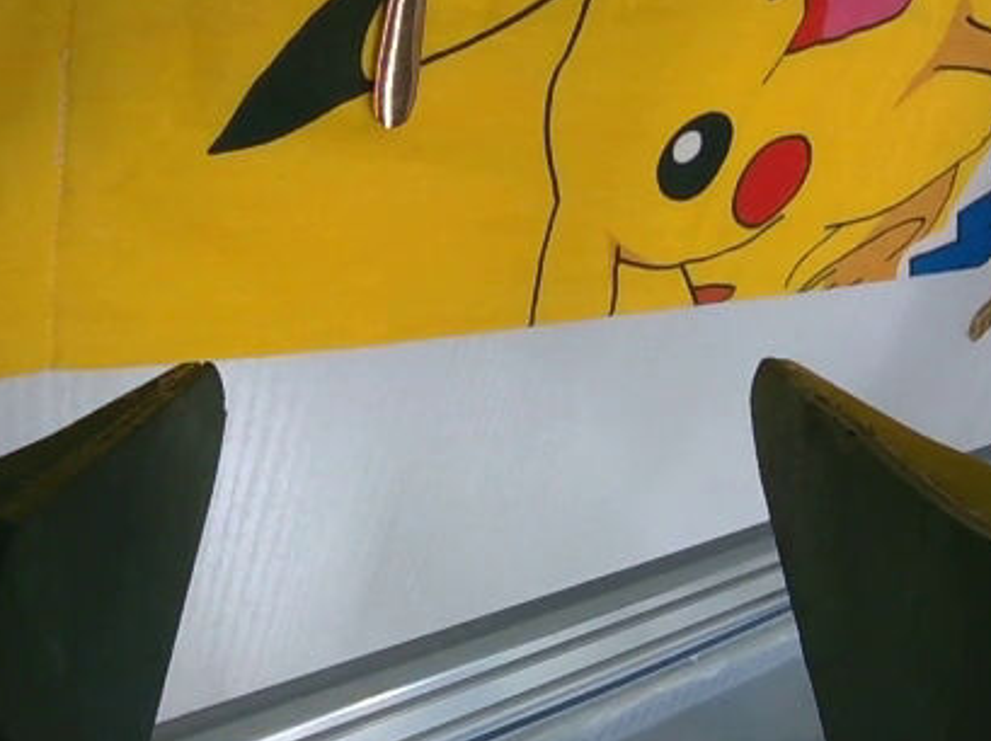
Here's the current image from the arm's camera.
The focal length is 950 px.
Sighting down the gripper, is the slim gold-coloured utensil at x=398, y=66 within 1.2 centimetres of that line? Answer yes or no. no
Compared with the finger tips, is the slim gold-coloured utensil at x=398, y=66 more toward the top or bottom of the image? top
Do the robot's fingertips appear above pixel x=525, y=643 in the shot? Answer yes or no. yes
